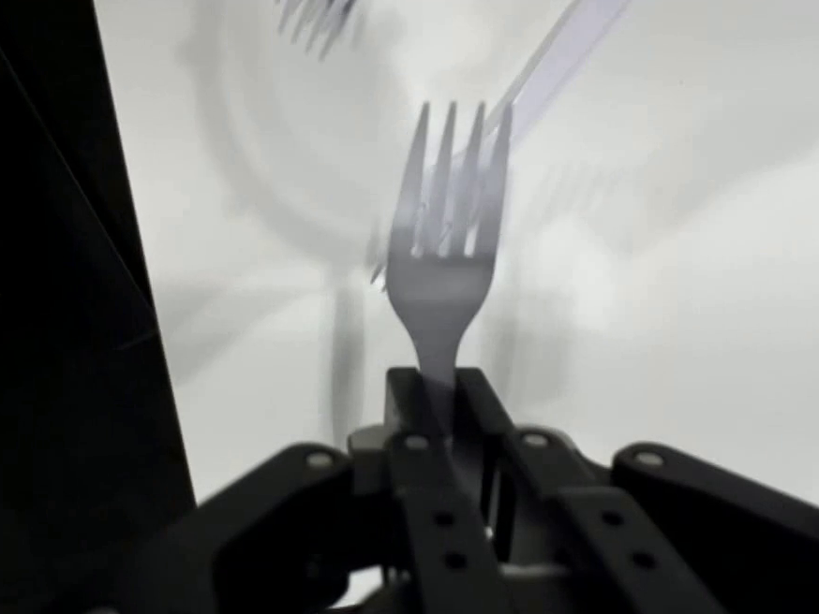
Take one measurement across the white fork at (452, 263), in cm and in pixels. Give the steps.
Physical size ≈ 2.5 cm
Endpoints: (387, 252), (494, 270)
Size in pixels = √((494 - 387)² + (270 - 252)²) = 109 px
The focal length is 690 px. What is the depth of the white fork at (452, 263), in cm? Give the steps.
Distance from the camera = focal length × physical size / size in pixels = 690 × 2.5 / 109 = 15.8 cm
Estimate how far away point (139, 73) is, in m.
0.24
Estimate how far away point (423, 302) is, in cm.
16.1
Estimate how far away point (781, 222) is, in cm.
25.6
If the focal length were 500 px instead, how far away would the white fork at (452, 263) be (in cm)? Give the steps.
Distance from the camera = focal length × physical size / size in pixels = 500 × 2.5 / 109 = 11.5 cm
